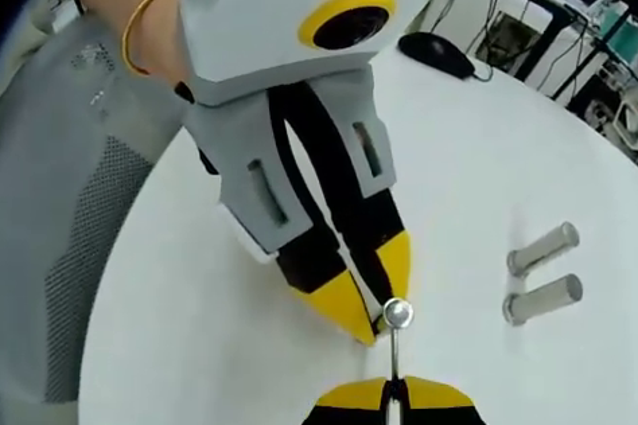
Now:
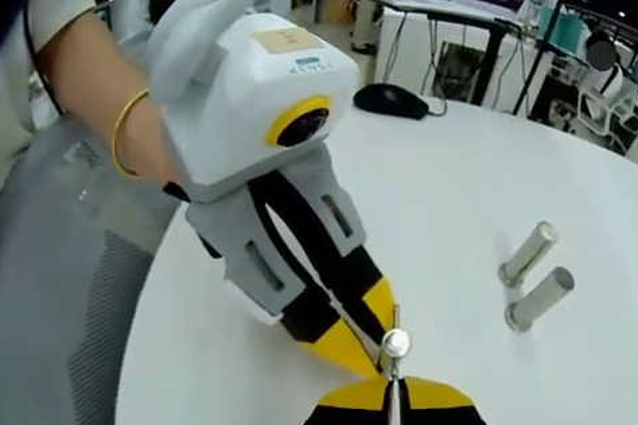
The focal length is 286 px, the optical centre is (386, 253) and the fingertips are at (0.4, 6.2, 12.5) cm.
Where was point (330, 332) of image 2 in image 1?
[331, 284]
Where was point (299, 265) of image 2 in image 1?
[310, 199]
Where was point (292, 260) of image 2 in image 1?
[303, 191]
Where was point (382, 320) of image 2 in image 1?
[393, 280]
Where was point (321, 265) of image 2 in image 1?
[335, 203]
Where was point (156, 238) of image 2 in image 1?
[160, 149]
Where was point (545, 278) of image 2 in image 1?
[555, 281]
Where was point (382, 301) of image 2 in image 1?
[398, 259]
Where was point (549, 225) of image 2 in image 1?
[573, 227]
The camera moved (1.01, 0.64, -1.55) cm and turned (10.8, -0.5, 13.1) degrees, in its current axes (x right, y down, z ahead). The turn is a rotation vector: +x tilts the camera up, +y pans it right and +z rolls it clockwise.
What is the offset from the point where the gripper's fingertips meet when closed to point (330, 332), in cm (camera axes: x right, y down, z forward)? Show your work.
Same point in image 1: (331, 284)
Lens distortion: too large to triangulate
Estimated depth ≈ 13.2 cm
Right of the camera ≈ -2.7 cm
Down from the camera ≈ 3.8 cm
Offset = (right, down, depth) − fingertips = (-2.7, 3.8, 13.2) − (0.4, 6.2, 12.5) = (-3.1, -2.4, 0.7) cm
Between the fingers? no
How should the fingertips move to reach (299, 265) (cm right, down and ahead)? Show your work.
Same point in image 1: (310, 199)
Lens distortion: too large to triangulate
Estimated depth ≈ 13.4 cm
Right of the camera = (x − centre x) × depth ÷ focal length = (299 − 386) × 13.4 ÷ 286 = -4.1 cm
Down from the camera = (y − centre y) × depth ÷ focal length = (265 − 253) × 13.4 ÷ 286 = 0.6 cm
Offset = (right, down, depth) − fingertips = (-4.1, 0.6, 13.4) − (0.4, 6.2, 12.5) = (-4.5, -5.6, 0.9) cm
Between the fingers? no
